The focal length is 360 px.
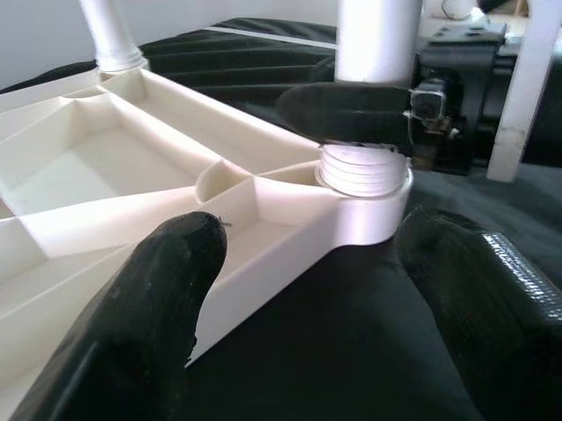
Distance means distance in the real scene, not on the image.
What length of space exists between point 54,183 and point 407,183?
0.249 metres

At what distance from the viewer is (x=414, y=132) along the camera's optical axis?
143 millimetres

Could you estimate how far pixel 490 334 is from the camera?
0.208 ft

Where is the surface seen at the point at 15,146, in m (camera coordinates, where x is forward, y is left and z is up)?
(0.282, 0.215, 0.053)

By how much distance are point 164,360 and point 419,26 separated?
15.2 centimetres

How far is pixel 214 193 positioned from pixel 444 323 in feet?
0.492

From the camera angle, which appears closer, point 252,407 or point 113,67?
point 252,407

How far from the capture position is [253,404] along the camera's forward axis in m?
0.149

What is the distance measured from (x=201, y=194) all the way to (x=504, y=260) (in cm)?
15.4

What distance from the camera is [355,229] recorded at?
0.208m

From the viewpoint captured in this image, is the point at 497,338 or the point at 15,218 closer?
the point at 497,338

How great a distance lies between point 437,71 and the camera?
137mm

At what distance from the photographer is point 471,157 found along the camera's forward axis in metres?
0.143

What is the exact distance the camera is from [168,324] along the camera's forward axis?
0.063 m

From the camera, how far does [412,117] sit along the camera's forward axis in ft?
0.452

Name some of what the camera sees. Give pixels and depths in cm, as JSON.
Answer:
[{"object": "ringed collar", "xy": [364, 167], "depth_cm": 18.2}]

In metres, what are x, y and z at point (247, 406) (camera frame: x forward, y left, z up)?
(0.148, 0.015, -0.081)

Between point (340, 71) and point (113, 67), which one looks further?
point (113, 67)
